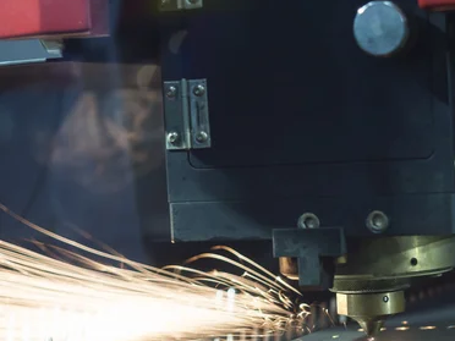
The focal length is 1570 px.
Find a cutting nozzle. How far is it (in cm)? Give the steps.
Position in the image: (371, 308)
Endpoints: (336, 309), (404, 307)
Span in pixels = √((404 − 336)² + (309 − 307)²) = 68 px
Actual span ≈ 4.2 cm
Distance = focal length × actual span ÷ span in pixels = 1570 × 4.2 ÷ 68 = 97.0 cm
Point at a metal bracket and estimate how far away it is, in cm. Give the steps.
Position in the image: (311, 252)
Endpoints: (273, 234), (332, 267)
Span in pixels = √((332 − 273)² + (267 − 234)²) = 68 px
Actual span ≈ 3.9 cm
Distance = focal length × actual span ÷ span in pixels = 1570 × 3.9 ÷ 68 = 90.0 cm
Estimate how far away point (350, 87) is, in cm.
88.2
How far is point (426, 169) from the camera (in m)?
0.882
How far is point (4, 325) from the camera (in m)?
1.164
